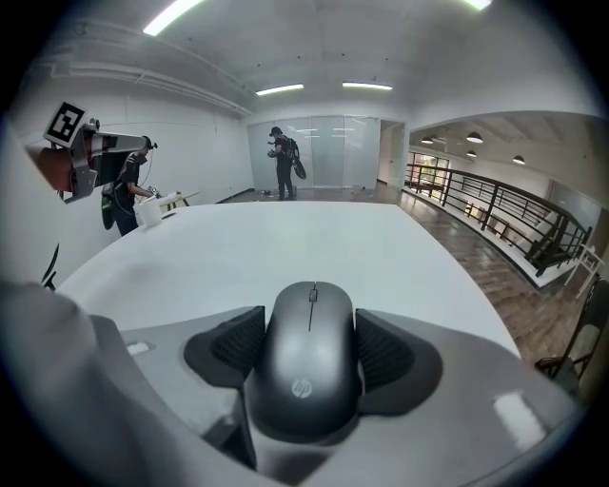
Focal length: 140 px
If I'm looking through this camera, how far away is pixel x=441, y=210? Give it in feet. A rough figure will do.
8
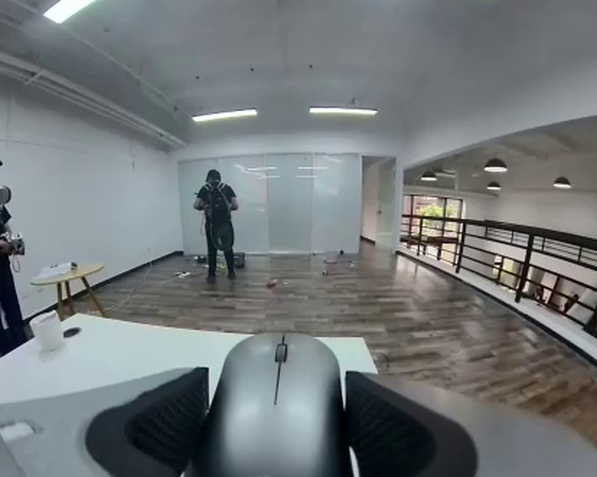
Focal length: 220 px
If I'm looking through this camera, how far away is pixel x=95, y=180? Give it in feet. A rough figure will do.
8
